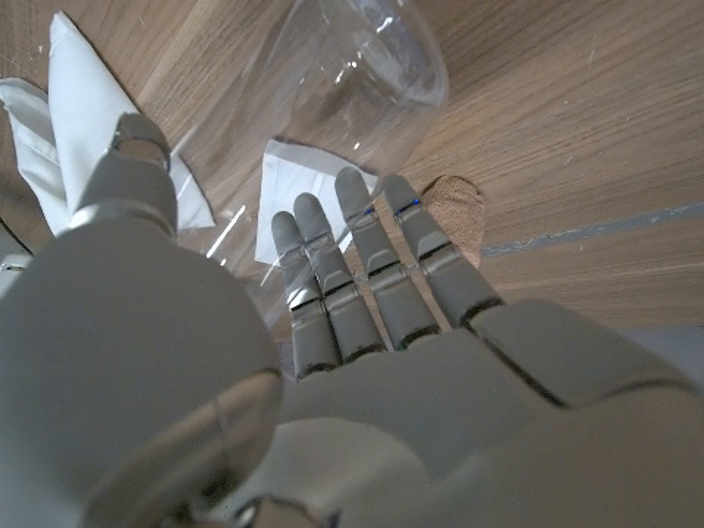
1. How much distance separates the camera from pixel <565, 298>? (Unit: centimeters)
Approx. 47.5 centimeters.
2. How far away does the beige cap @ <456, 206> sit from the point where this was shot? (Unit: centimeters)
Approx. 29.9 centimeters.
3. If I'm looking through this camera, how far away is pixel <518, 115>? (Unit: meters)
Approx. 0.256 meters.
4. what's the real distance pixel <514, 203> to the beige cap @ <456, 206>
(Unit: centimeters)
Approx. 7.2 centimeters.
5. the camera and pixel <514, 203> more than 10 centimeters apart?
Yes.
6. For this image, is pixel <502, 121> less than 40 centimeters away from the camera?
Yes.
